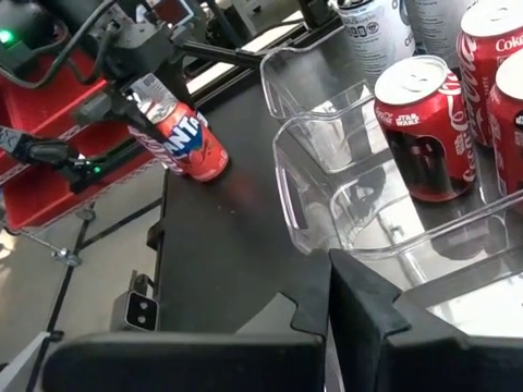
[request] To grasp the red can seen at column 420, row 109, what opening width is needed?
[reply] 6.2 cm
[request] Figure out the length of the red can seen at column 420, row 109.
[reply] 12.7 cm
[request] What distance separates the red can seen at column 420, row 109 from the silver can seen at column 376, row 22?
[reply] 11.0 cm
